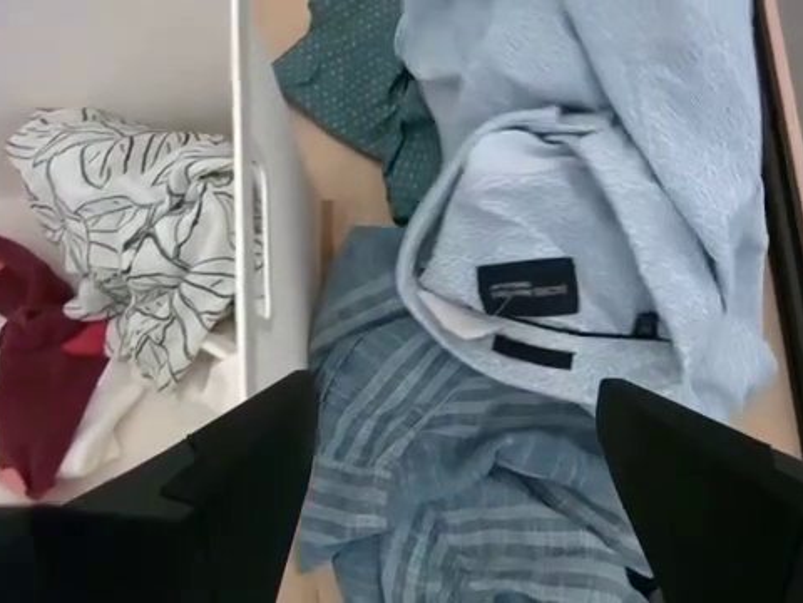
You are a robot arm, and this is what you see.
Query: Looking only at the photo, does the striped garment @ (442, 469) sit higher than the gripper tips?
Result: No.
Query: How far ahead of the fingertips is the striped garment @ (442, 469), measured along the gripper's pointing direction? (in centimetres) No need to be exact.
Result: 19 cm ahead.
